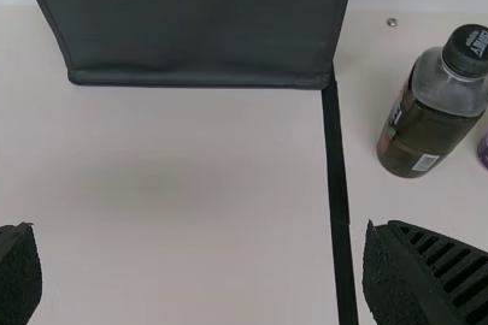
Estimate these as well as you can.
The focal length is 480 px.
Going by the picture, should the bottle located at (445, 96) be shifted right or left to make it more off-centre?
right

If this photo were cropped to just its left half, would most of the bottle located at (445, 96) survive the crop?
no

